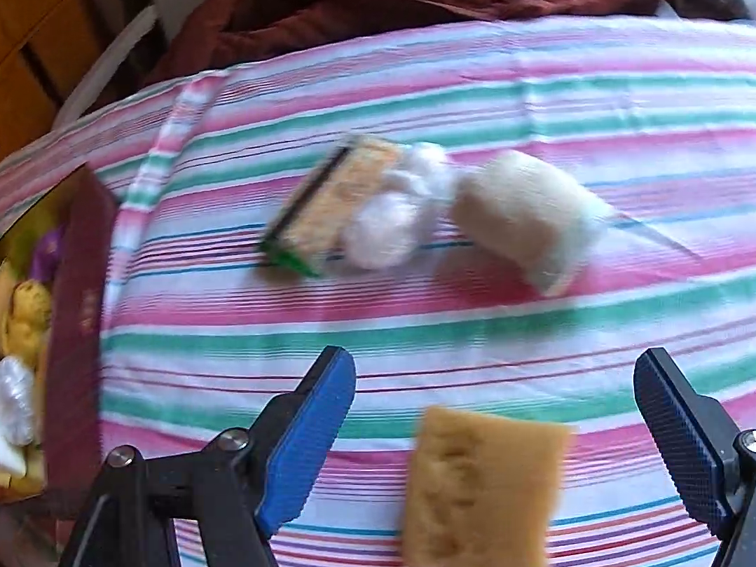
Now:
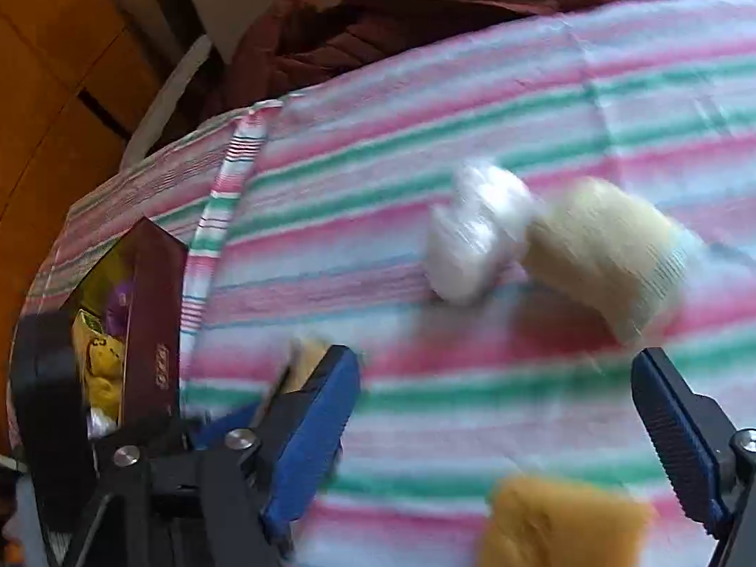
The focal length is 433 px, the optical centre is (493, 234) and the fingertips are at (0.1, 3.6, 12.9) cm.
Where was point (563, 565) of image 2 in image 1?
[490, 501]
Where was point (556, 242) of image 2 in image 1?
[484, 199]
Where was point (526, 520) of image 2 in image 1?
[452, 456]
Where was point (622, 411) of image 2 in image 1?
[536, 353]
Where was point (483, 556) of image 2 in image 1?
[410, 492]
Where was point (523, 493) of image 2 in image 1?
[447, 429]
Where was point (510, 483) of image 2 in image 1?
[433, 420]
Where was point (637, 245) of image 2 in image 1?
[556, 206]
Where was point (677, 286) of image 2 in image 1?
[589, 248]
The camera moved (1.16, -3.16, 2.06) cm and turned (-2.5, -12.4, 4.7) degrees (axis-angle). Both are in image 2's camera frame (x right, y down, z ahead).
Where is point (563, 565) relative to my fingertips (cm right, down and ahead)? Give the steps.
In image 1: (490, 501)
Lens distortion: too large to triangulate
Depth ≈ 11.7 cm
Right of the camera ≈ 2.5 cm
Down from the camera ≈ 11.6 cm
From the fingertips = (right, down, depth) − fingertips = (2.5, 11.6, 11.7) − (0.1, 3.6, 12.9) = (2.4, 8.0, -1.2) cm
Between the fingers? no
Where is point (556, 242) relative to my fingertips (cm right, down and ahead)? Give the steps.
In image 1: (484, 199)
Lens distortion: small
With the camera's turn undone = (484, 199) rotated by (2.5, 12.4, -4.7) degrees = (575, 176)
Disparity in y = 176 − 242 = -66 px
Pixels from centre = 176 − 234 = -58 px
Depth = (focal length × move down − pixels from centre × move ahead) ÷ disparity = (433 × (-3.16) − (-58) × 2.06) ÷ (-66) = (-1368.28 − (-119.48)) ÷ (-66) = -1248.8 ÷ (-66) = 18.9 cm
Right of the camera = (x − centre x) × depth ÷ focal length = (556 − 493) × 18.9 ÷ 433 = 2.7 cm
Down from the camera = (y − centre y) × depth ÷ focal length = (242 − 234) × 18.9 ÷ 433 = 0.3 cm
From the fingertips = (right, down, depth) − fingertips = (2.7, 0.3, 18.9) − (0.1, 3.6, 12.9) = (2.6, -3.3, 6.0) cm
Between the fingers? no
